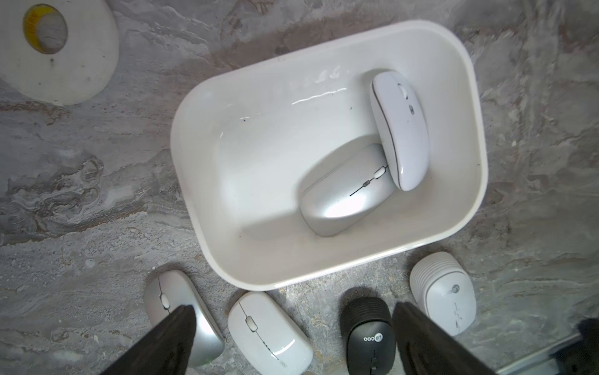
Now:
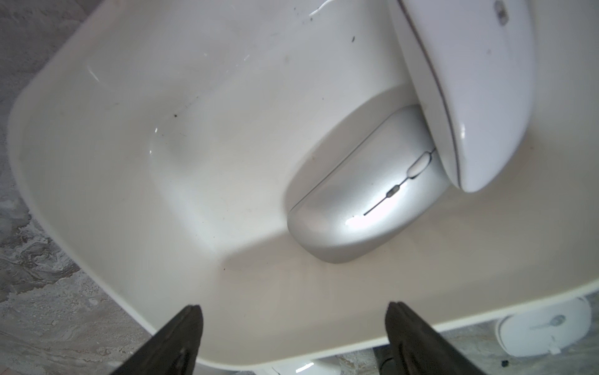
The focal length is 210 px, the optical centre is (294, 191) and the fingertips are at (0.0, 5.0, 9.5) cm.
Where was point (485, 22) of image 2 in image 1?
[406, 111]
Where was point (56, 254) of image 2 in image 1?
[83, 206]
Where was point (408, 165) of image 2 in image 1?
[374, 171]
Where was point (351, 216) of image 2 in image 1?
[342, 195]
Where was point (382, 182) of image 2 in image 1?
[360, 178]
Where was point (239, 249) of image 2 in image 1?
[256, 221]
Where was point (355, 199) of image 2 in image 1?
[345, 186]
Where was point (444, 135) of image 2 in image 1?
[392, 158]
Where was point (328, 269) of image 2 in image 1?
[320, 238]
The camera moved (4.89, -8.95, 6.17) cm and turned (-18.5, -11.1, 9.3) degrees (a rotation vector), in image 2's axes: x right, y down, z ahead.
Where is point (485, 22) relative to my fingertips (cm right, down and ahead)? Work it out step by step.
Match in image 1: (406, 111)
Lens distortion: small
Without the rotation = (406, 111) rotated by (18.5, 11.1, -9.3) degrees = (476, -34)
Parallax in y = -34 − 22 = -56 px
Pixels from centre = -34 − 191 = -225 px
Depth = (focal length × move down − pixels from centre × move ahead) / parallax = (210 × (-8.95) − (-225) × 6.17) / (-56) = (-1879.5 − (-1388.25)) / (-56) = -491.25 / (-56) = 8.8 cm
Right of the camera ≈ 8.0 cm
Down from the camera ≈ -6.6 cm
From the fingertips = (right, down, depth) − fingertips = (8.0, -6.6, 8.8) − (0.0, 5.0, 9.5) = (8.0, -11.6, -0.7) cm
Between the fingers? no
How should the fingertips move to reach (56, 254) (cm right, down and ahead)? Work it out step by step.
Match in image 1: (83, 206)
Lens distortion: small
Without the rotation = (83, 206) rotated by (18.5, 11.1, -9.3) degrees = (151, 167)
Parallax in x = 151 − 56 = 95 px
Pixels from centre = 151 − 294 = -143 px
Depth = (focal length × move right − pixels from centre × move ahead) / parallax = (210 × 4.89 − (-143) × 6.17) / 95 = (1026.9 − (-882.31)) / 95 = 1909.21 / 95 = 20.1 cm
Right of the camera ≈ -22.8 cm
Down from the camera ≈ 5.6 cm
From the fingertips = (right, down, depth) − fingertips = (-22.8, 5.6, 20.1) − (0.0, 5.0, 9.5) = (-22.8, 0.6, 10.6) cm
Between the fingers? no
